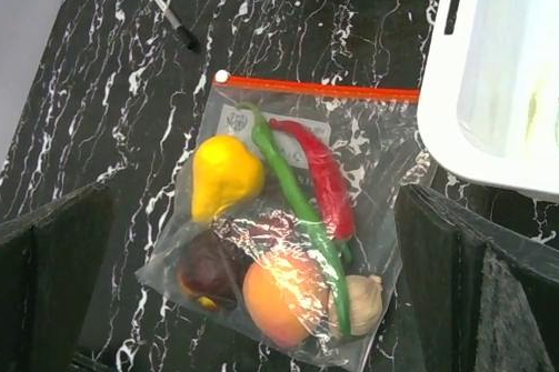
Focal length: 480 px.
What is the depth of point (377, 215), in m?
0.434
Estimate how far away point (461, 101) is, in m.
0.287
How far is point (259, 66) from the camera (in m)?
0.564
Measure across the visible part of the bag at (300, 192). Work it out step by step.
Physical size ≈ 26.2 cm
Endpoints: (244, 335), (342, 87)
Size in the image = √((342 − 244)² + (335 − 87)²) = 267 px
